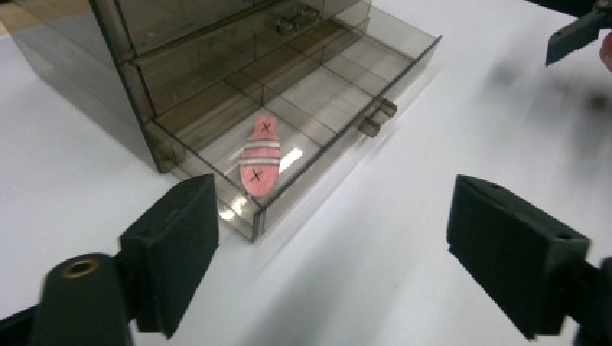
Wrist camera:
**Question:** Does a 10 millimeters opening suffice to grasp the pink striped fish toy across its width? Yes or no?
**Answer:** no

